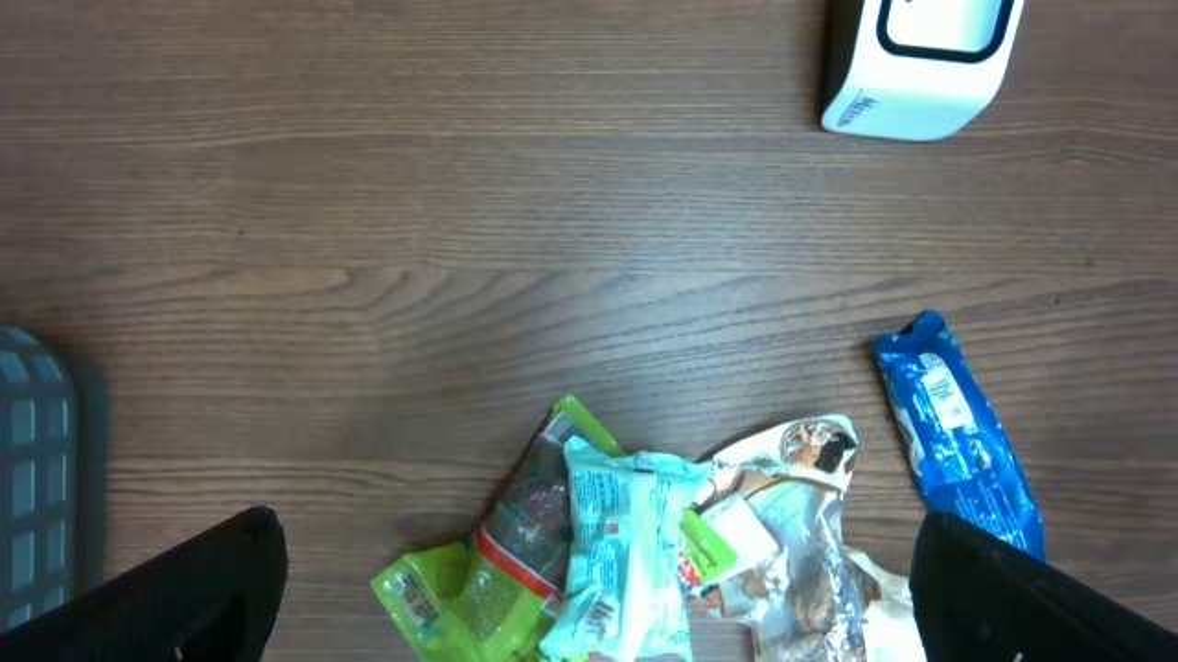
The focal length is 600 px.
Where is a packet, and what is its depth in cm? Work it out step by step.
Pixel: (963, 460)
Endpoints: (912, 468), (1002, 427)
Apparent size = √((1002 - 912)² + (468 - 427)²) = 99 px
Real size ≈ 5.7 cm
Distance = focal length × real size / apparent size = 600 × 5.7 / 99 = 34.5 cm
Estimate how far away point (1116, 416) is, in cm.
39.4
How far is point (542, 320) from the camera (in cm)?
39.0
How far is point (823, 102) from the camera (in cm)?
40.2
